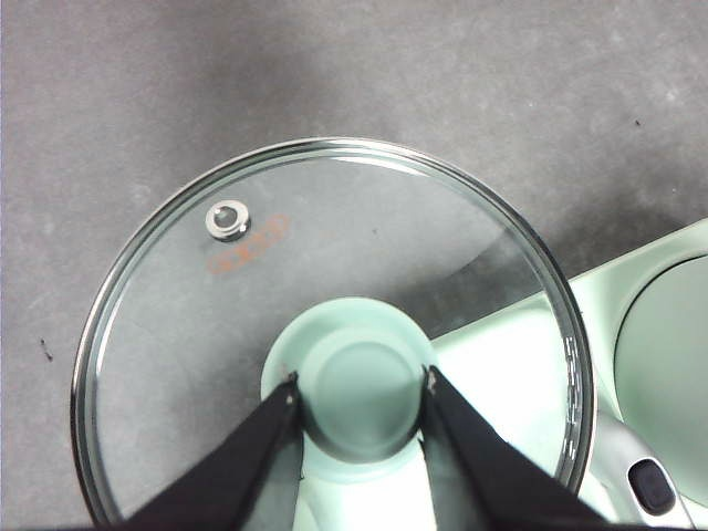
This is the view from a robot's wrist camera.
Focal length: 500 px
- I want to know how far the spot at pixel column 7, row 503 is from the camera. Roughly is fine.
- about 32 cm
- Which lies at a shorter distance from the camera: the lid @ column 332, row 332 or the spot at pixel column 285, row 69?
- the lid @ column 332, row 332
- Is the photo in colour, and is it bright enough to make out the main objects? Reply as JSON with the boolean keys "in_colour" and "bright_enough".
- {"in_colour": true, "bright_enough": true}
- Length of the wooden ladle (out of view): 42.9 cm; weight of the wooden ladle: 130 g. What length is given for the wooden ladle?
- The wooden ladle's length is given as 42.9 cm.
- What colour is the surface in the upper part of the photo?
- Dark grey
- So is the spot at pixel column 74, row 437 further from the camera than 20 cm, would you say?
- nope
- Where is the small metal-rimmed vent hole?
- The small metal-rimmed vent hole is in the clear glass lid.
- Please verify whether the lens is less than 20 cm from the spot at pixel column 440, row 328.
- nope
